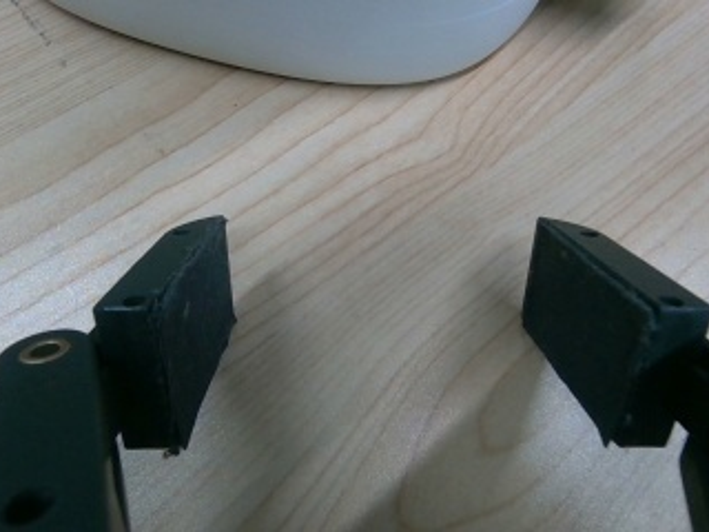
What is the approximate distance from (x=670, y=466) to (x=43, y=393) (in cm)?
10.9

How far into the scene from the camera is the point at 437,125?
0.430 ft

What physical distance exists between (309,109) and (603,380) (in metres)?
0.10

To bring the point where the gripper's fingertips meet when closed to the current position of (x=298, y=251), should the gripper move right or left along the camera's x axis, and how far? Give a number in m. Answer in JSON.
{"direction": "left", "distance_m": 0.022}

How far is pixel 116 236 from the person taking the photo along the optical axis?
0.11 meters

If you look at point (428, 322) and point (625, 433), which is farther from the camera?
point (428, 322)

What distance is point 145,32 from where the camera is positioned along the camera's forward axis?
136 mm

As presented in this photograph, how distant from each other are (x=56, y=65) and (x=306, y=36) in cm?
7.6

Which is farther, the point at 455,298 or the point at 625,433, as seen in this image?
the point at 455,298

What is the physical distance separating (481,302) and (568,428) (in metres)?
0.03

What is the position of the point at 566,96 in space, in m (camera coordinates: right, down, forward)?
(0.060, -0.048, 0.137)

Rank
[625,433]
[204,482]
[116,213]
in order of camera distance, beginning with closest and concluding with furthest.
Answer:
1. [625,433]
2. [204,482]
3. [116,213]

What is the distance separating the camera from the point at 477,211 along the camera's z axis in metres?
0.12

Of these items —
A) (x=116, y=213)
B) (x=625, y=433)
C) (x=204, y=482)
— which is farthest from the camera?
(x=116, y=213)

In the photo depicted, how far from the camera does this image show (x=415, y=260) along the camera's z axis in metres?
0.11

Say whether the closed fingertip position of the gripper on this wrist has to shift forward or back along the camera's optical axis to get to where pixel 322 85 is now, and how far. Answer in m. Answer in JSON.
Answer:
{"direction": "forward", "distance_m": 0.024}

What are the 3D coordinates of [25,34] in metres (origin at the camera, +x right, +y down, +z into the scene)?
(-0.099, -0.070, 0.142)

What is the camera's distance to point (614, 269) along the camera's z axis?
0.225ft

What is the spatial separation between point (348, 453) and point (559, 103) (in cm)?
11.0

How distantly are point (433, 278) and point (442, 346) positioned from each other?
0.02m

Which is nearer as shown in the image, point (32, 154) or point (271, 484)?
point (271, 484)

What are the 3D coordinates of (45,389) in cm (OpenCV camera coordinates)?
(-3.8, 1.5, 5.8)

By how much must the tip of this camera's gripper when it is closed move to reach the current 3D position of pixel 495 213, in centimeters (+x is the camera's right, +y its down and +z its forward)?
(2.6, -1.5, 0.8)

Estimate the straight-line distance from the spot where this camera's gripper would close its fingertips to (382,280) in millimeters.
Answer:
3

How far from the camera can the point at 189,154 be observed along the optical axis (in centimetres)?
12.5

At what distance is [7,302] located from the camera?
106 mm

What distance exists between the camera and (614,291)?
66mm
